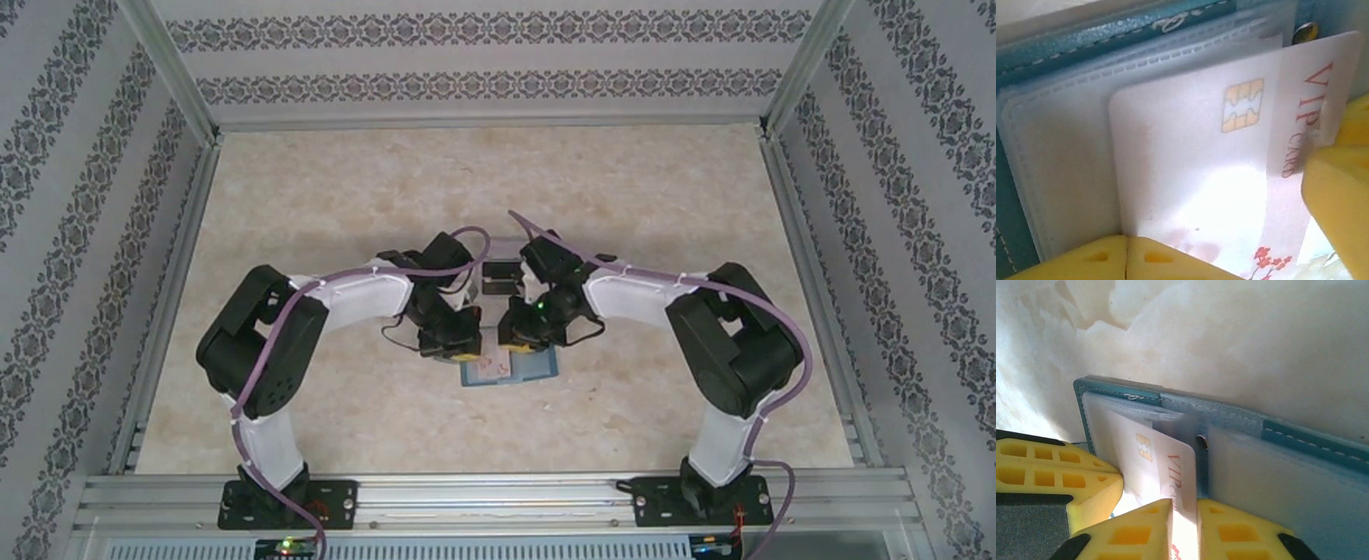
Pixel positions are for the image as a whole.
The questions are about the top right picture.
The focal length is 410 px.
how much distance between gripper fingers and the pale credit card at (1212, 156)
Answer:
3.2 cm
